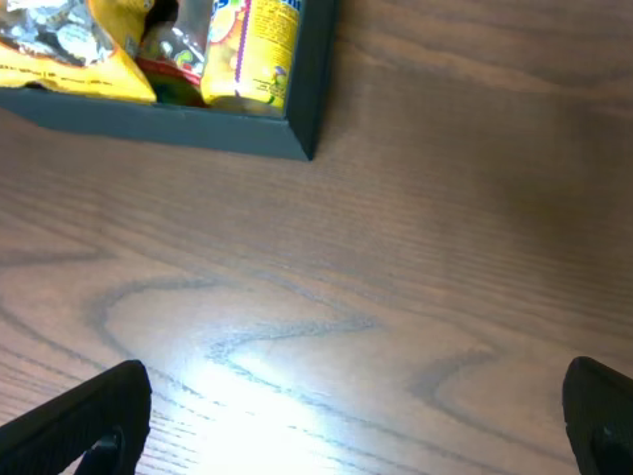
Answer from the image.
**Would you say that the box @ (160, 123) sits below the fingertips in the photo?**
No.

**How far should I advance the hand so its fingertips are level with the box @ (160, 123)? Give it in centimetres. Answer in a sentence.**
Ignoring sideways offset, the box @ (160, 123) is ahead of the fingertips along the gripper's pointing direction by 19.3cm.

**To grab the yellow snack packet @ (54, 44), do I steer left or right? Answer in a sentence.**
With the gripper as reference, the yellow snack packet @ (54, 44) sits to the left.

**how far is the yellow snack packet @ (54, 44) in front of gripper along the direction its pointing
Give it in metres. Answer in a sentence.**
Measured along the approach axis, the fingertips are short of the yellow snack packet @ (54, 44) by 0.191m.

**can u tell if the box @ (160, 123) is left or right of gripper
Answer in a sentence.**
Relative to the gripper, the box @ (160, 123) is on the left.

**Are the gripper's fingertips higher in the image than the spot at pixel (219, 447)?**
Yes.

